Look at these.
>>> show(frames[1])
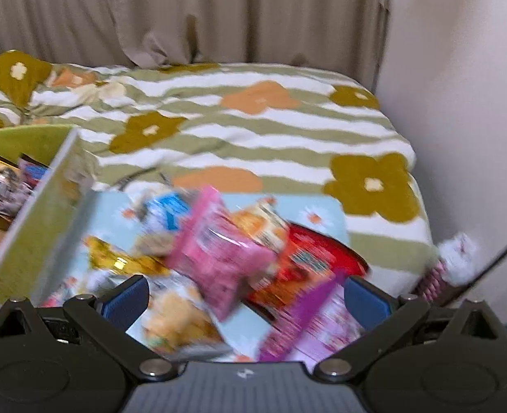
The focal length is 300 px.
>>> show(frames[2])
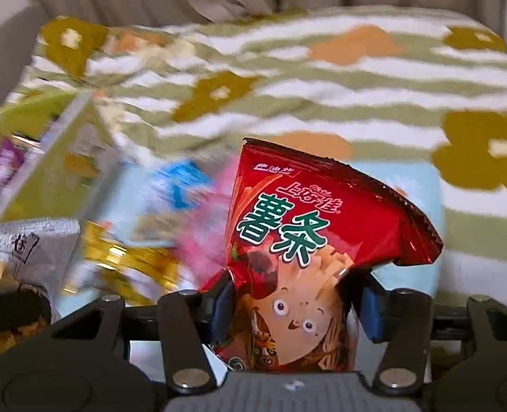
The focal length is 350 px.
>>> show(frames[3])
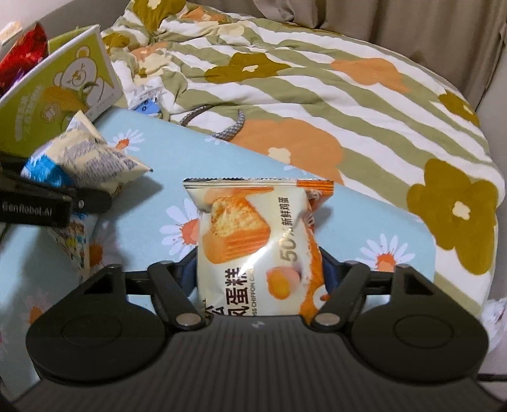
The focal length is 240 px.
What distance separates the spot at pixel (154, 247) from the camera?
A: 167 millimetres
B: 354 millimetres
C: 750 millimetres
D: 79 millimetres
A

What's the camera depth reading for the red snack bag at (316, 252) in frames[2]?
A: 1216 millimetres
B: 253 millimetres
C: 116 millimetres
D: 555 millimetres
C

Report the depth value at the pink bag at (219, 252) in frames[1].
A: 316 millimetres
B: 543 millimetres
A

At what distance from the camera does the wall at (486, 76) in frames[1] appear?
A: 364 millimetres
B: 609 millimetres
B

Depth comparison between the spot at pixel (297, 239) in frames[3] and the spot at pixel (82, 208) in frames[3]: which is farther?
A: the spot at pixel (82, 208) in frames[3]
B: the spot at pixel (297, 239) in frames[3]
A

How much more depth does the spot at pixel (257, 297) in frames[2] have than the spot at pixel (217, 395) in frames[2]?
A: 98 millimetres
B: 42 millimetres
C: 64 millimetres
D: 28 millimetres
C

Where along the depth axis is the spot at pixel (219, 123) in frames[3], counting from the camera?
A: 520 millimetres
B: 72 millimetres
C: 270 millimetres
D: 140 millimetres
A

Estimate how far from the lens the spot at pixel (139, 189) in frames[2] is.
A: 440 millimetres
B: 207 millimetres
A

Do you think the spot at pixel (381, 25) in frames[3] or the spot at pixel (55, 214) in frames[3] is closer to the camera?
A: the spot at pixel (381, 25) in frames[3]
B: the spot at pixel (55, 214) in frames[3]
B

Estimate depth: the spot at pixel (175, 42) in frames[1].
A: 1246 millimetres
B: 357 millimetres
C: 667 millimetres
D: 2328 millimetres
A

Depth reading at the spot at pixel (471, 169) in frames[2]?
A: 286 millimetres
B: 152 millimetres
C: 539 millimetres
C

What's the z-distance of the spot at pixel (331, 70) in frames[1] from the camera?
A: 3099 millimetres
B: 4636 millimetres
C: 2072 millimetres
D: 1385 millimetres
D

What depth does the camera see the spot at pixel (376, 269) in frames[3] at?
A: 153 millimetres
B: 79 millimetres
A

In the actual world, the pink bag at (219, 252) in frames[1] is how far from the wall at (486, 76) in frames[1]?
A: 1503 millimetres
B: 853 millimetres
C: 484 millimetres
B

